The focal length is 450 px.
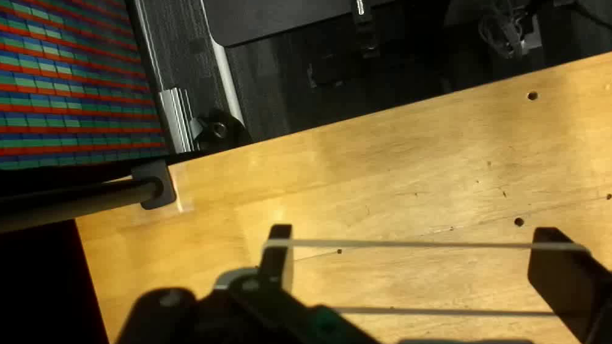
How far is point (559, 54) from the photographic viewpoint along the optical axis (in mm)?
1206

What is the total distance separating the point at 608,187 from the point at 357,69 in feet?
3.207

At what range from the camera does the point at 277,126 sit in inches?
56.71

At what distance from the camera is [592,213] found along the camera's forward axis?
450 mm

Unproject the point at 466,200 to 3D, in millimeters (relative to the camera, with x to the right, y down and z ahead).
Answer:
(174, 31, 478)

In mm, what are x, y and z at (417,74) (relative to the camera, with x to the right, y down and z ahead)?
(328, -288, 1310)

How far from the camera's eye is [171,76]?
1.529 m

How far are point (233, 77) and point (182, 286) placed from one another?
1.006 metres

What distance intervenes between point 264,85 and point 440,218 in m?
1.045

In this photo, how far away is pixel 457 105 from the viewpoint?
47.4 centimetres

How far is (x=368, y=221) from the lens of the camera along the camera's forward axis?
0.504 metres

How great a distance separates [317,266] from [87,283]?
31.0 centimetres

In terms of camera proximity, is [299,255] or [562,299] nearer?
[562,299]

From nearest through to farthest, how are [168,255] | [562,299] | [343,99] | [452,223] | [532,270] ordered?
1. [562,299]
2. [532,270]
3. [452,223]
4. [168,255]
5. [343,99]

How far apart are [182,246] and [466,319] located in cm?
34.5

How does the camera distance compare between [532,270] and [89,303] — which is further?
[89,303]

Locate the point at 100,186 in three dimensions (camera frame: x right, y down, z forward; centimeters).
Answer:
(-20.4, 1.5, 45.7)

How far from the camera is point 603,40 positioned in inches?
46.46

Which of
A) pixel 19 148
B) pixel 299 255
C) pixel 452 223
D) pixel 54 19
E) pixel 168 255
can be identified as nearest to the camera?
pixel 452 223

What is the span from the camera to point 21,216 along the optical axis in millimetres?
354

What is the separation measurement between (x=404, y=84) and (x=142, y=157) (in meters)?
0.774

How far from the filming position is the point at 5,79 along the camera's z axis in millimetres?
882

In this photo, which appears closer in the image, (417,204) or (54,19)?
(417,204)
